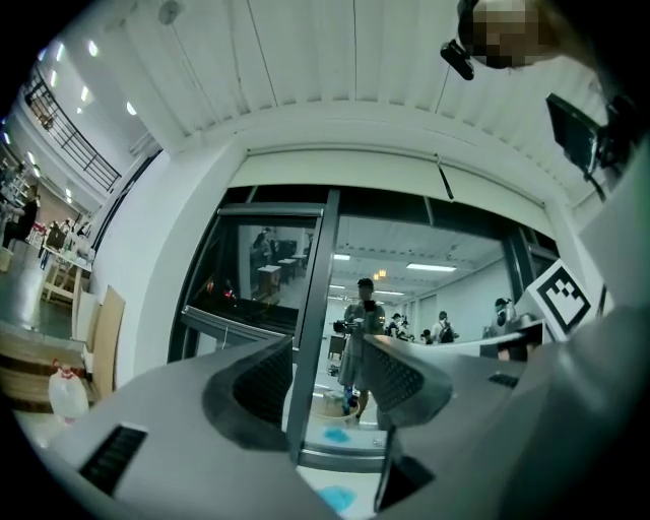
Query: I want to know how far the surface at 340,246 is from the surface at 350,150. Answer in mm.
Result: 2322 millimeters
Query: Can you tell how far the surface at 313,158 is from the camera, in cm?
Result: 101.0 centimeters
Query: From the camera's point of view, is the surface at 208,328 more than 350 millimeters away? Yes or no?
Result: yes
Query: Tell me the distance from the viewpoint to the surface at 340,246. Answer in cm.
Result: 327.3 centimeters
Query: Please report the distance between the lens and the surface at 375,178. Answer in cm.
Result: 88.5 centimeters
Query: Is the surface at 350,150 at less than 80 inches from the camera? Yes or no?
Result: yes
